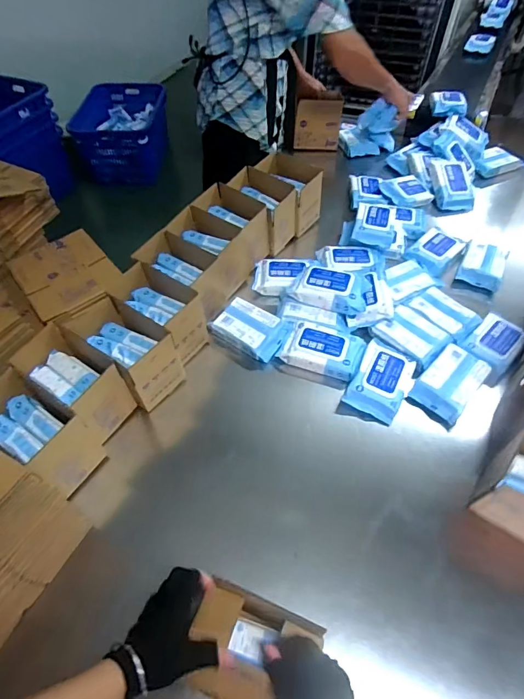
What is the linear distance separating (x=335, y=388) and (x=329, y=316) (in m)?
0.179

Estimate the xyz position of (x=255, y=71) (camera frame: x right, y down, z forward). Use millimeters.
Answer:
(-21, -846, 1263)

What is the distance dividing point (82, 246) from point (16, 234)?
15.7 centimetres

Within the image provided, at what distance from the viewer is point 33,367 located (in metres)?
0.748

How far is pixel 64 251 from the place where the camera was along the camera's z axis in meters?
1.066

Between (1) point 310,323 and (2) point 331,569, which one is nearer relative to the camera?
(2) point 331,569

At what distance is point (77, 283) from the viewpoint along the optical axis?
0.982m

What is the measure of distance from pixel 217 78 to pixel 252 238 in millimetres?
640

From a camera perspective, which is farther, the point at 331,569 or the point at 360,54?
the point at 360,54

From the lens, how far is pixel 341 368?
0.870 m

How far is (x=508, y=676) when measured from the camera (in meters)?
0.579

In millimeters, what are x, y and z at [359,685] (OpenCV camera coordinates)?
(138, 472, 585)

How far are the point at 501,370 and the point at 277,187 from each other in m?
0.716

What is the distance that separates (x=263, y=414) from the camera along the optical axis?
2.795ft

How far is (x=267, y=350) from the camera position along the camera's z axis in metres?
0.901

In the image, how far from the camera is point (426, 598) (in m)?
0.629

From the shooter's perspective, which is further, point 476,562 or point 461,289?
point 461,289

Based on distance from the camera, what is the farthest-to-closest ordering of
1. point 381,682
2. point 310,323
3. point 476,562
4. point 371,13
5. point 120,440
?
point 371,13 → point 310,323 → point 120,440 → point 476,562 → point 381,682

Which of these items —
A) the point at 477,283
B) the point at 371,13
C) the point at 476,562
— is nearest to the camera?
the point at 476,562

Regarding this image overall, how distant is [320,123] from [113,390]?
50.80 inches

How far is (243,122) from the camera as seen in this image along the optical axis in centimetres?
132.5

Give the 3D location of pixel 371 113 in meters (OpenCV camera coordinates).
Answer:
(0.381, -0.819, 1.441)

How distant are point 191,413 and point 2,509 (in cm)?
44.3
